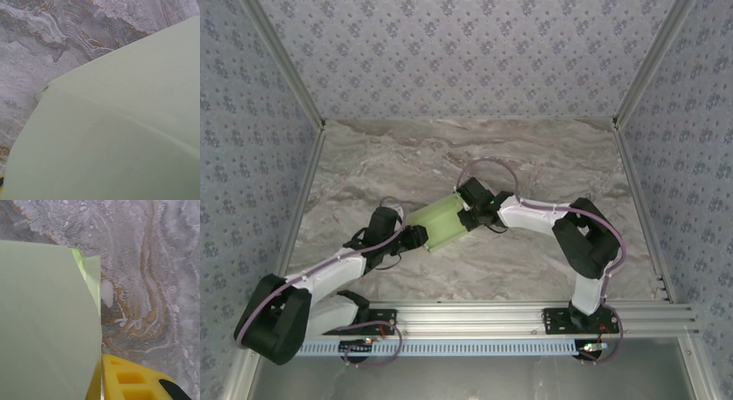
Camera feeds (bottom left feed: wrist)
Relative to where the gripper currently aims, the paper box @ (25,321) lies 1.0 inches left and 1.6 inches up.
